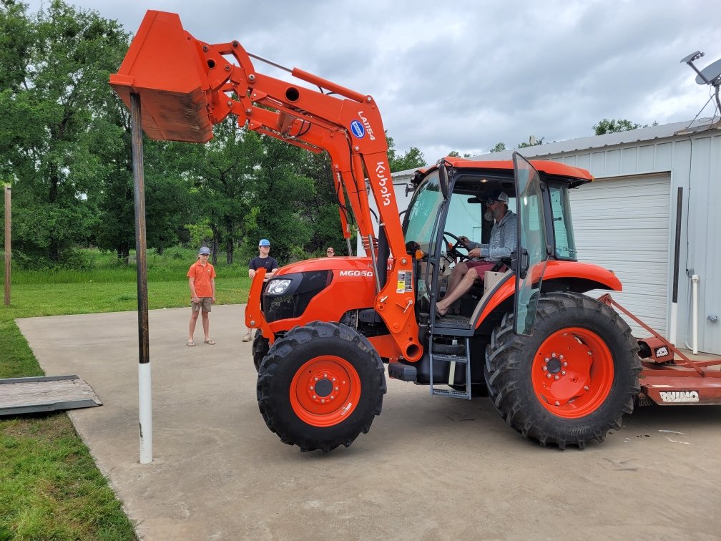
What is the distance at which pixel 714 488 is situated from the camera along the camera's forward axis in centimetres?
382

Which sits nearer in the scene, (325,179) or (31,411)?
(31,411)

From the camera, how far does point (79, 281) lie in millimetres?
21906

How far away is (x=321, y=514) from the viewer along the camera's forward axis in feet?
11.1

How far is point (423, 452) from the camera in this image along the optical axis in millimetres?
4512

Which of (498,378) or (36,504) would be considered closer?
(36,504)

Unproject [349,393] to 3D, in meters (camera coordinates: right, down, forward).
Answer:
(-0.09, 0.99, 4.35)

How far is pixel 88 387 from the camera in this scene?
6293 millimetres

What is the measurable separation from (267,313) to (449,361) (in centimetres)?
173

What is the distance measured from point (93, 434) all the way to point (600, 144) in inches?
364

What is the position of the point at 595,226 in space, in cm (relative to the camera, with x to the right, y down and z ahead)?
(427, -80, 984)

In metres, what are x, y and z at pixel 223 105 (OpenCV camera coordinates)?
(-1.19, -1.43, 4.69)

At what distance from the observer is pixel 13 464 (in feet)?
13.4

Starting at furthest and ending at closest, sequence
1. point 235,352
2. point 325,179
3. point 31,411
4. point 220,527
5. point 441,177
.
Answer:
point 325,179
point 235,352
point 31,411
point 441,177
point 220,527

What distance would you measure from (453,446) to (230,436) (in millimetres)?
1977

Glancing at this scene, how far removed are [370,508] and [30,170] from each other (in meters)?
27.1

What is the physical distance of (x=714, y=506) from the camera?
11.6ft

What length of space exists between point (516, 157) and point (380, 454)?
8.61 ft

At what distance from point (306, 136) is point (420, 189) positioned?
4.07 feet

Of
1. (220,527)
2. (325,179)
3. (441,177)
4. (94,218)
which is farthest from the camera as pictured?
(325,179)

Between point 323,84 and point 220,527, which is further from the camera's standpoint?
point 323,84

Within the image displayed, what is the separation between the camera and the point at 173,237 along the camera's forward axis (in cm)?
3412

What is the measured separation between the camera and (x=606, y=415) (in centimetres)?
462
